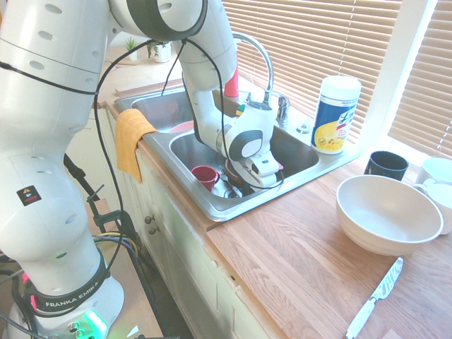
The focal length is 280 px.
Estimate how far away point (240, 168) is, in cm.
87.0
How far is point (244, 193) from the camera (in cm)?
90.2
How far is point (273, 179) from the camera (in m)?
0.769
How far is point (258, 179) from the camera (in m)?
0.792
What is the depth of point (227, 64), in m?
0.498
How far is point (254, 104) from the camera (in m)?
0.698
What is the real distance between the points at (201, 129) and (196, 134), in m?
0.027
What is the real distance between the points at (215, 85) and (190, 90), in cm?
9.4
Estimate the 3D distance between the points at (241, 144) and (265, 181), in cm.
15.3
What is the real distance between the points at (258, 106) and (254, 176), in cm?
21.0
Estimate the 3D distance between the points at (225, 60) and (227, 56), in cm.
0.7
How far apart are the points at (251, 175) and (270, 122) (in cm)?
17.6
